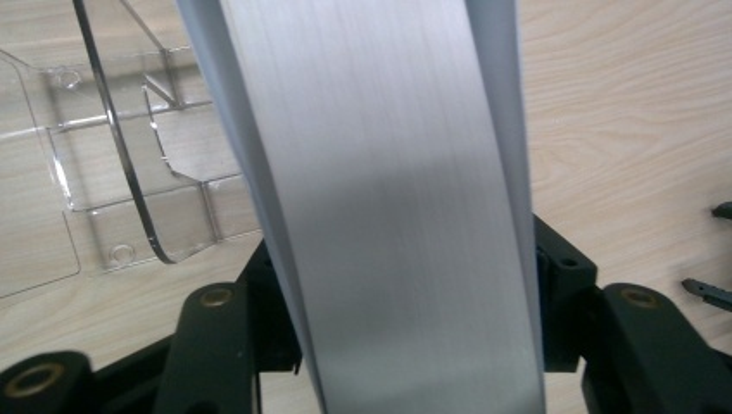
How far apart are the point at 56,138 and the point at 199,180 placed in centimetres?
9.4

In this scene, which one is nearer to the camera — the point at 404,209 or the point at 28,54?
the point at 404,209

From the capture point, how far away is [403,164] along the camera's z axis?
62 millimetres

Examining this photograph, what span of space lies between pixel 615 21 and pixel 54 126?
468mm

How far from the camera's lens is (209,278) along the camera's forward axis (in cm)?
27.2

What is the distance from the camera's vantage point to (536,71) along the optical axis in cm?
32.8

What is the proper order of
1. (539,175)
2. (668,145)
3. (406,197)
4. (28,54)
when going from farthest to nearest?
(668,145), (539,175), (28,54), (406,197)

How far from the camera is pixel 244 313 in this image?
0.225 feet

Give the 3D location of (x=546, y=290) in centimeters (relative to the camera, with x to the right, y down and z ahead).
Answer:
(4.0, 1.8, 8.1)

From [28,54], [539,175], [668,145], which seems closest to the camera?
[28,54]

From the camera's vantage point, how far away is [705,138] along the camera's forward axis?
0.37 meters

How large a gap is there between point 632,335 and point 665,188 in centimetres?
39.3

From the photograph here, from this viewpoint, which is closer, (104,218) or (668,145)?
(104,218)

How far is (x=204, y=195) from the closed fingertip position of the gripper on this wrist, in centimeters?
20.3

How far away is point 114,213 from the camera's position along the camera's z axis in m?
0.26

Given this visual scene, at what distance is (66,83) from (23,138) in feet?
0.15

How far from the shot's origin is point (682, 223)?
0.37m

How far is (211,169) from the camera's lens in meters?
0.27

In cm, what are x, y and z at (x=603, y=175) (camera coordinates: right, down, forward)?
(22.2, -2.9, 34.5)

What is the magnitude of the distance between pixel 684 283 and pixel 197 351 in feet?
1.52

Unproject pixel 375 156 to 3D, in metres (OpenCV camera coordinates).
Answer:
(0.002, -0.008, 0.062)

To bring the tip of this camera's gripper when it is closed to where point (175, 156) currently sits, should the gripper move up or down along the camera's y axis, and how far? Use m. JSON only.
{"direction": "up", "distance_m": 0.043}

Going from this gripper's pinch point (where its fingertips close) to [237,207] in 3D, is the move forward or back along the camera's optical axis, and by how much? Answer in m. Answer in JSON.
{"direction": "forward", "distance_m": 0.163}

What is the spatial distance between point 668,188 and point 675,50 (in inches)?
5.32

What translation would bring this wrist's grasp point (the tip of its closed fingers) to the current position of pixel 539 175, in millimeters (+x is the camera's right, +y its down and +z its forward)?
(145, -34, 218)

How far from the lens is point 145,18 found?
260 millimetres
